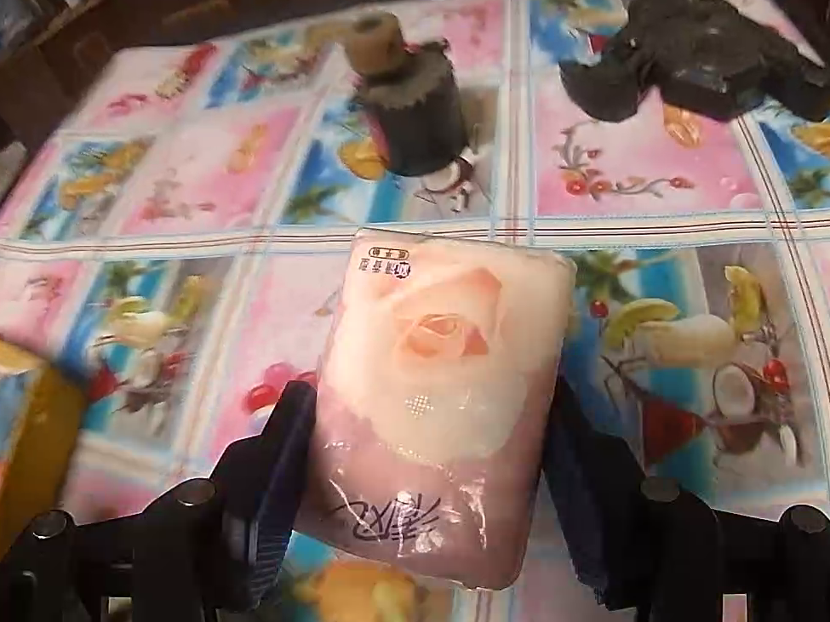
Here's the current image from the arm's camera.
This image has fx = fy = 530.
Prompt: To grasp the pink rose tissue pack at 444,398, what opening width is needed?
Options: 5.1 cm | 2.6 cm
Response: 5.1 cm

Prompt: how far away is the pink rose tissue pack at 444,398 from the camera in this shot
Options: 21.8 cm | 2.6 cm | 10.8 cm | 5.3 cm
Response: 10.8 cm

